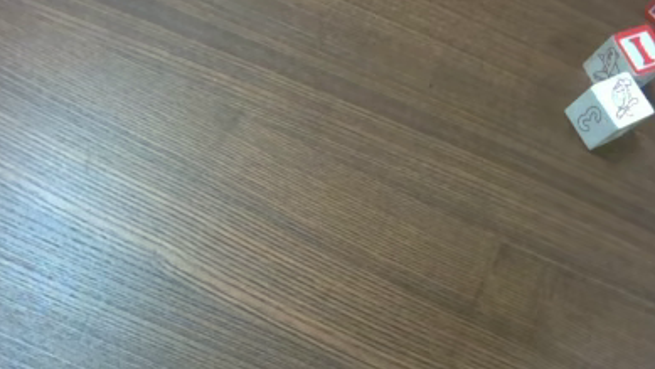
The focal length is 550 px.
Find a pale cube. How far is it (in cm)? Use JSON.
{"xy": [612, 106], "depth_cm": 31.3}
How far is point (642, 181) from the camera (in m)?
0.336
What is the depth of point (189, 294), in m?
0.272
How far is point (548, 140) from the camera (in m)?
0.333
